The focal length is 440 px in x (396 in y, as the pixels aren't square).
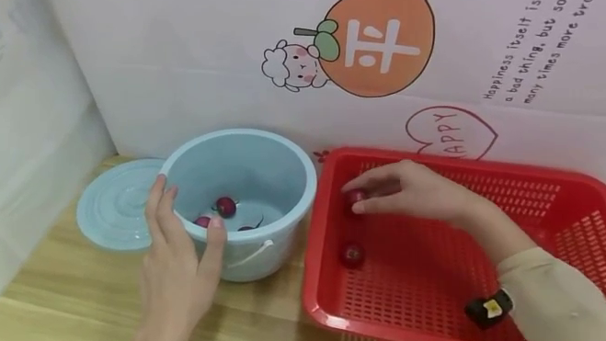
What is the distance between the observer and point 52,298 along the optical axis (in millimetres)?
571

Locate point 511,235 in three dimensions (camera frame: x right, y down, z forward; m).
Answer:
(0.198, 0.067, 0.462)

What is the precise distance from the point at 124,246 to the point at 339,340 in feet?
1.050

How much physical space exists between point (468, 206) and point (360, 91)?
0.193m

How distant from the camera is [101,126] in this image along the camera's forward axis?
0.716 m

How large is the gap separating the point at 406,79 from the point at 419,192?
147 millimetres

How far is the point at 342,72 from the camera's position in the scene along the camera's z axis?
53.0 centimetres

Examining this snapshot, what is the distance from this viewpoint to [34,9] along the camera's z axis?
0.517 m

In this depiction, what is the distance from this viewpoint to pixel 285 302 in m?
0.594

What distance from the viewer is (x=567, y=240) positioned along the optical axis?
0.624 meters

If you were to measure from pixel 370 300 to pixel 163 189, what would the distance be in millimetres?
302

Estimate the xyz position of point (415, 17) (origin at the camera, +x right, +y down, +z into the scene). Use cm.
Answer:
(11.7, -18.0, 45.9)

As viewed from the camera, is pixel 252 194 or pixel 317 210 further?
pixel 252 194

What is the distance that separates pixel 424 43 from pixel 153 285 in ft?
1.339

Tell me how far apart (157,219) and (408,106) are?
33.9cm

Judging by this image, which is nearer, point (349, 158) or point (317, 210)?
point (317, 210)

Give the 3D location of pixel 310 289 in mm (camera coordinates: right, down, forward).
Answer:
(5, 140, 492)

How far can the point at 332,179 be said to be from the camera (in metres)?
0.586

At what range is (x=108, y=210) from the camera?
2.167 feet

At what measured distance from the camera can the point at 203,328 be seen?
55.9 centimetres
